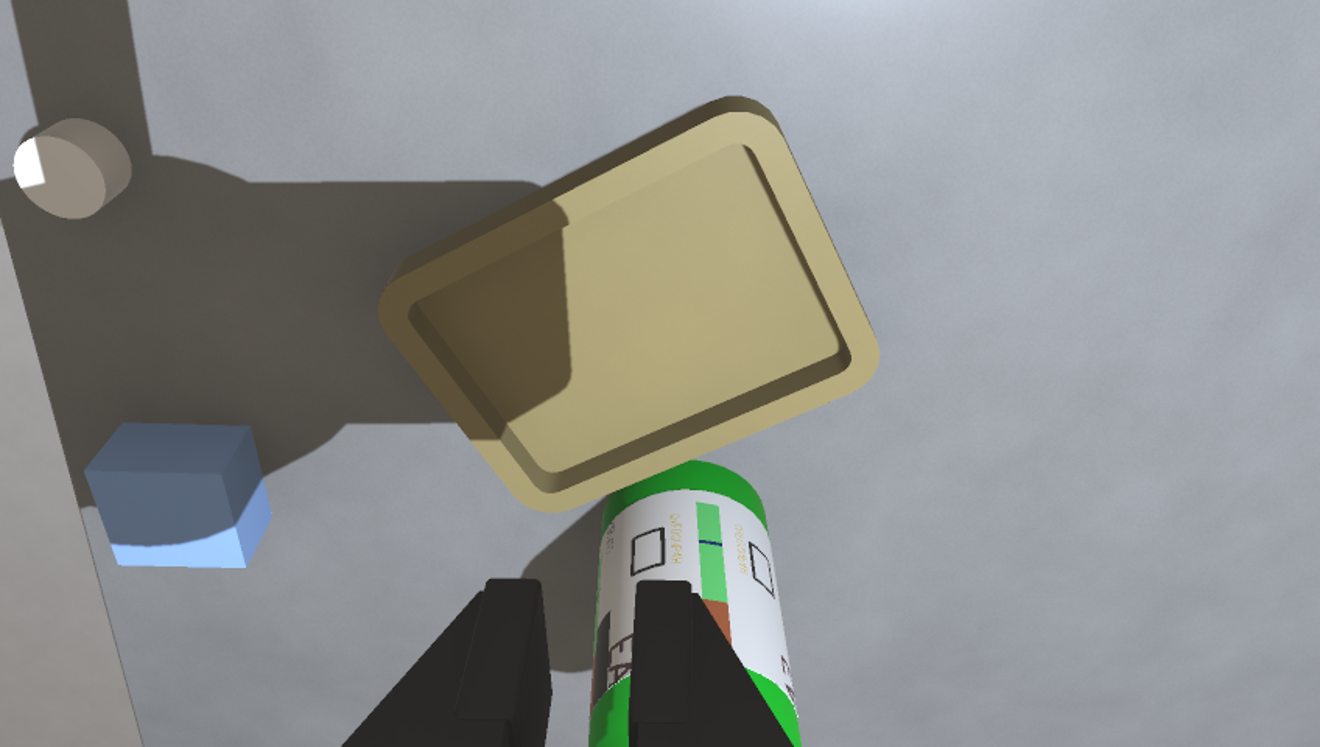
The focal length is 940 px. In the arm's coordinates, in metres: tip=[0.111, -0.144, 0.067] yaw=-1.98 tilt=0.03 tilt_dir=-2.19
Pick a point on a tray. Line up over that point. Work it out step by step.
Tray: pixel (635, 310)
Going straight down, the gripper lands at: (622, 173)
Gap right in the picture ≈ 0.003 m
Gap up in the picture ≈ -0.045 m
Picture right, in the arm's axes = (cos(yaw), sin(yaw)) = (cos(-1.98), sin(-1.98)) = (-0.398, -0.917)
Picture up, in the arm's axes = (-sin(yaw), cos(yaw)) = (0.917, -0.398)
Move = gap right × picture right + gap up × picture up = 0.003 × (-0.398, -0.917) + (-0.045) × (0.917, -0.398) = (-0.042, 0.015) m
Target = tip + move = (0.111, -0.144) + (-0.042, 0.015) = (0.069, -0.129) m
Distance to move = √((-0.042)² + 0.015²) = 0.045 m
Lined up before the move (within 0.02 m)? 0.045 ≥ 0.02, so no
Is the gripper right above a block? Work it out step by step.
Block: pixel (181, 495)
Going straight down, the gripper lands at: (622, 173)
Gap right in the picture ≈ -0.132 m
Gap up in the picture ≈ -0.093 m
Picture right, in the arm's axes = (cos(yaw), sin(yaw)) = (cos(-1.98), sin(-1.98)) = (-0.398, -0.917)
Picture up, in the arm's axes = (-sin(yaw), cos(yaw)) = (0.917, -0.398)
Move = gap right × picture right + gap up × picture up = -0.132 × (-0.398, -0.917) + (-0.093) × (0.917, -0.398) = (-0.033, 0.158) m
Target = tip + move = (0.111, -0.144) + (-0.033, 0.158) = (0.078, 0.014) m
Distance to move = √((-0.033)² + 0.158²) = 0.161 m
Lined up (within 0.02 m)? 0.161 ≥ 0.02, so no
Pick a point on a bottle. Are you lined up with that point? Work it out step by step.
Bottle: pixel (721, 564)
Going straight down, the gripper lands at: (622, 173)
Gap right in the picture ≈ 0.026 m
Gap up in the picture ≈ -0.102 m
Picture right, in the arm's axes = (cos(yaw), sin(yaw)) = (cos(-1.98), sin(-1.98)) = (-0.398, -0.917)
Picture up, in the arm's axes = (-sin(yaw), cos(yaw)) = (0.917, -0.398)
Move = gap right × picture right + gap up × picture up = 0.026 × (-0.398, -0.917) + (-0.102) × (0.917, -0.398) = (-0.104, 0.017) m
Target = tip + move = (0.111, -0.144) + (-0.104, 0.017) = (0.007, -0.127) m
Distance to move = √((-0.104)² + 0.017²) = 0.105 m
Lined up (within 0.02 m)? 0.105 ≥ 0.02, so no
